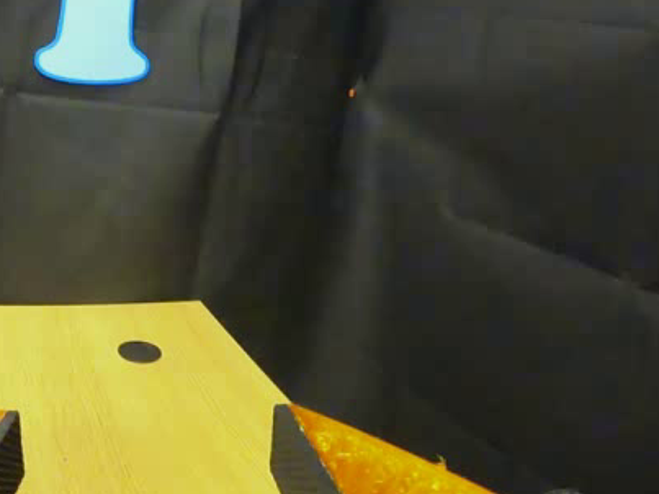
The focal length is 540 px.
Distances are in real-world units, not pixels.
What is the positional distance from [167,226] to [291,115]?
0.941ft

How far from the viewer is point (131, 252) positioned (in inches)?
30.13

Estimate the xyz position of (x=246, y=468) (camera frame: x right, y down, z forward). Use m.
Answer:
(-0.062, 0.232, 0.461)

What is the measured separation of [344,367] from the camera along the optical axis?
1019mm

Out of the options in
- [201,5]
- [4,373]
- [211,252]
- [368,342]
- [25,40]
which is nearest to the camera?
[4,373]

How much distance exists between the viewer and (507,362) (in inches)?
30.12

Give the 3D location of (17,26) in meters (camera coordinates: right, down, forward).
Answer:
(-0.392, -0.342, 0.574)

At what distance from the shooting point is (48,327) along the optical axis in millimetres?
615

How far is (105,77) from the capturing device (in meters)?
0.666

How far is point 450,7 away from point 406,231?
0.411 meters

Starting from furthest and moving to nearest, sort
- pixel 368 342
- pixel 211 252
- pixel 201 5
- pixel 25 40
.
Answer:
1. pixel 368 342
2. pixel 211 252
3. pixel 201 5
4. pixel 25 40

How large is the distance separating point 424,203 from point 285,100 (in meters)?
0.289

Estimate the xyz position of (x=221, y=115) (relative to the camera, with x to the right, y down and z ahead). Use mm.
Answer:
(-156, -227, 784)

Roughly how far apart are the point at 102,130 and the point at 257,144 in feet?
0.819

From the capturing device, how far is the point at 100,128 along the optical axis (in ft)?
2.241

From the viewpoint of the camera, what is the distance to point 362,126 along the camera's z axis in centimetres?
92.5

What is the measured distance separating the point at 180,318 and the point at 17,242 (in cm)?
26.8

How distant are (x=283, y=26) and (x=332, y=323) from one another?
23.60 inches

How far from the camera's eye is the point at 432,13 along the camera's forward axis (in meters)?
0.789

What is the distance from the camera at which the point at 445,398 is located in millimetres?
846

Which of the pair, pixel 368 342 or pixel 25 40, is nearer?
pixel 25 40

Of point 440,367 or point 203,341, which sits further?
point 440,367

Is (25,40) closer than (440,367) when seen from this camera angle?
Yes
